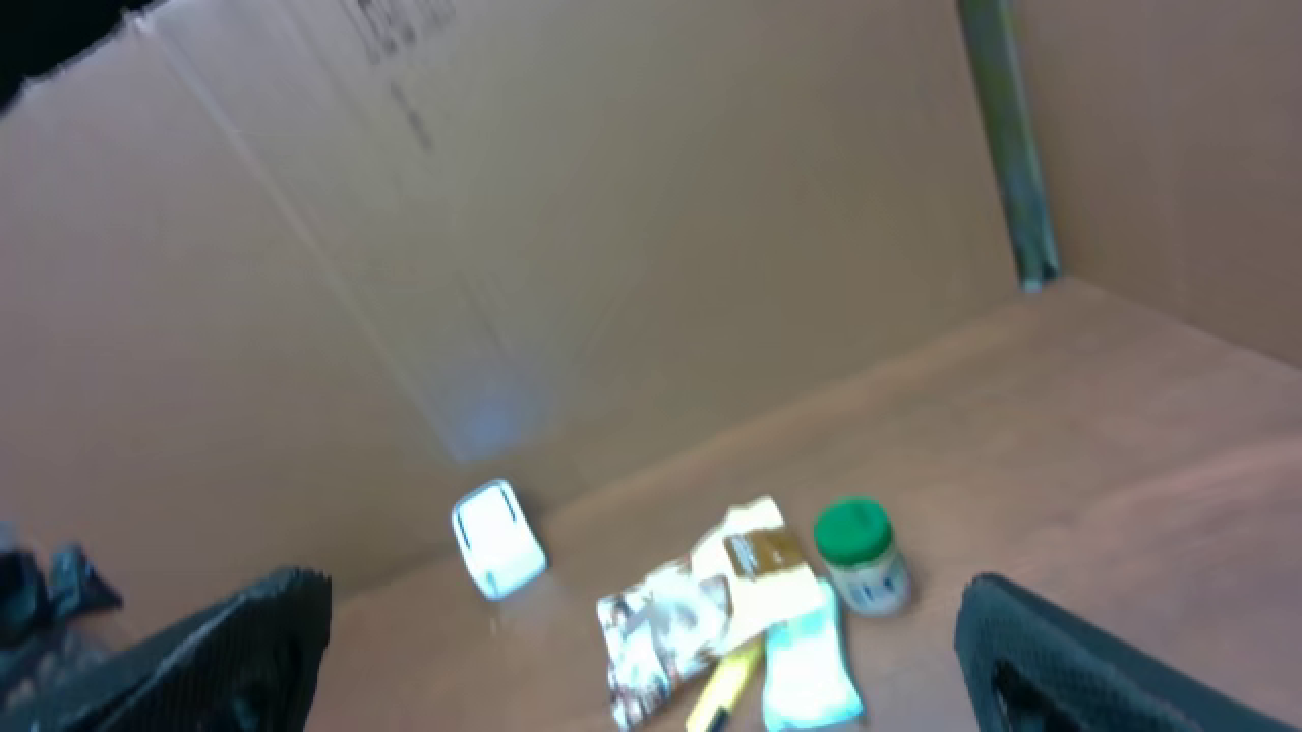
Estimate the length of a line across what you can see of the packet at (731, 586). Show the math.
Real size ≈ 21.9 cm
Edge pixels: (609, 665), (799, 543)
Apparent size = sqrt((799 - 609)^2 + (665 - 543)^2) = 226 px
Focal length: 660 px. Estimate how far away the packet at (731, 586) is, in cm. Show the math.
Distance from the camera = focal length * real size / apparent size = 660 * 21.9 / 226 = 64.0 cm
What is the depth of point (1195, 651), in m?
0.438
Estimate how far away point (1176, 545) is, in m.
0.502
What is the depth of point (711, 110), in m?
0.765
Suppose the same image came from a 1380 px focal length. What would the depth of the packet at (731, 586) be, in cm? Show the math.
Distance from the camera = focal length * real size / apparent size = 1380 * 21.9 / 226 = 133.7 cm
